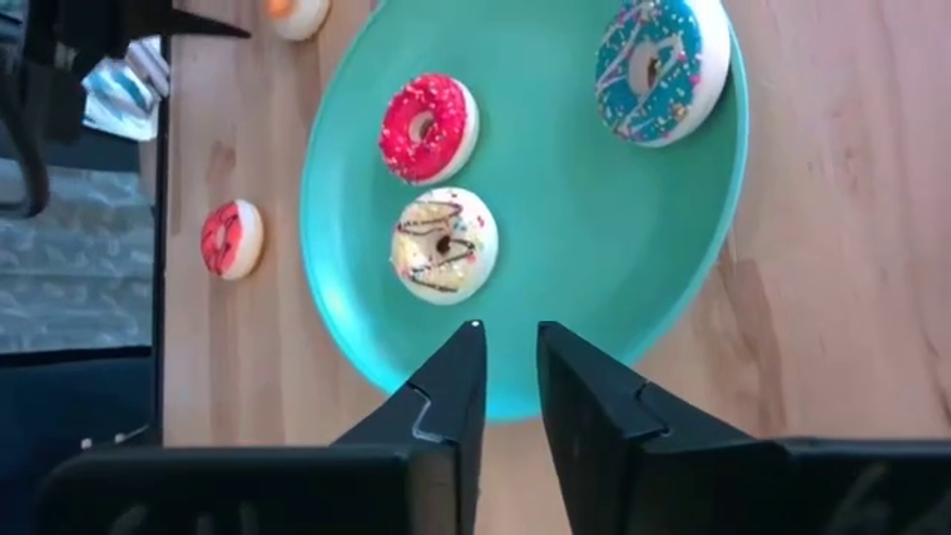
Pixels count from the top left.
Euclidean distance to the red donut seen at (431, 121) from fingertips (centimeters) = 13.3
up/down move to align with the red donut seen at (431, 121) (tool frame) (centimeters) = up 4.1
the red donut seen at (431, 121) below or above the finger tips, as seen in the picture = above
